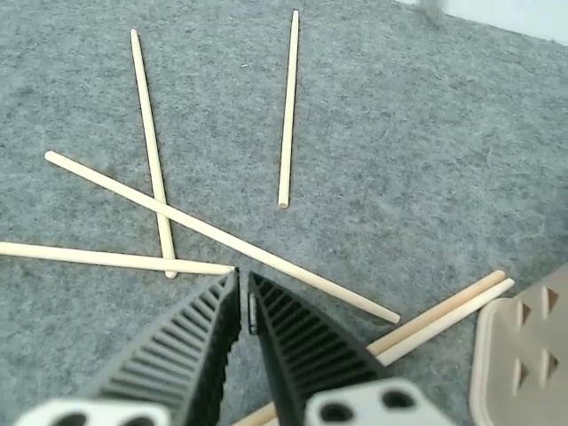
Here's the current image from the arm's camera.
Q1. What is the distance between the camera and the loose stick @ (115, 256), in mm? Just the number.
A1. 192

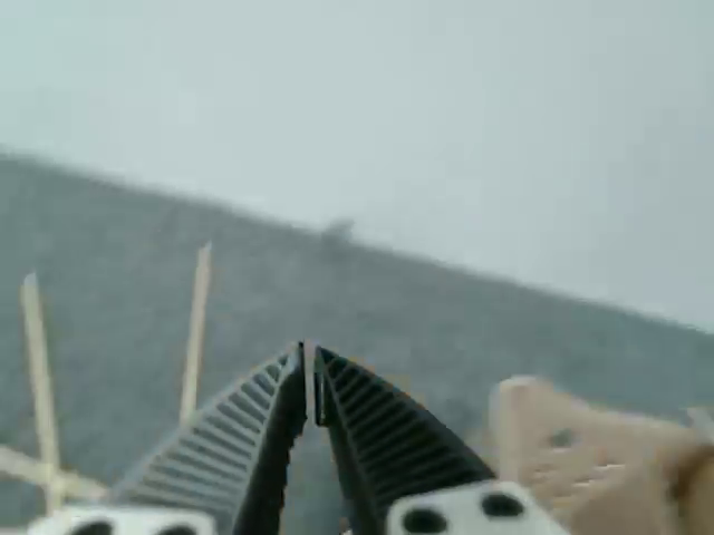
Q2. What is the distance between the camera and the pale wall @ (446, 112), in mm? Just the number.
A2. 435

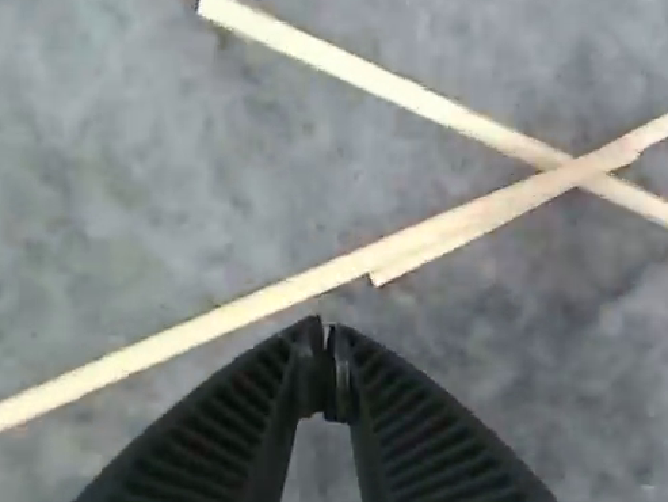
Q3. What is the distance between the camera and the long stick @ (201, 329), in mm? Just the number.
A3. 139

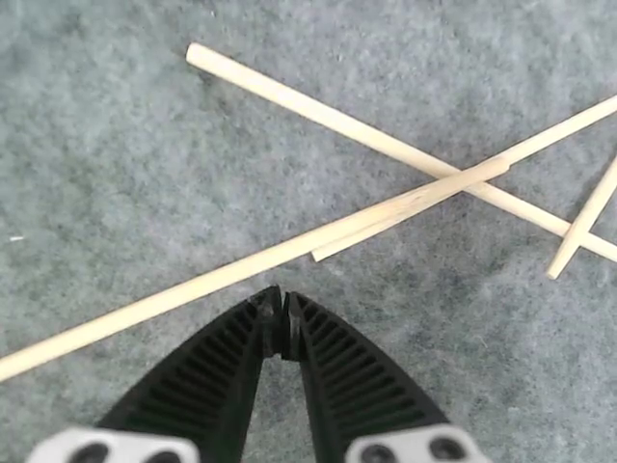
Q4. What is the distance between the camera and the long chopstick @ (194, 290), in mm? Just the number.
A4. 132

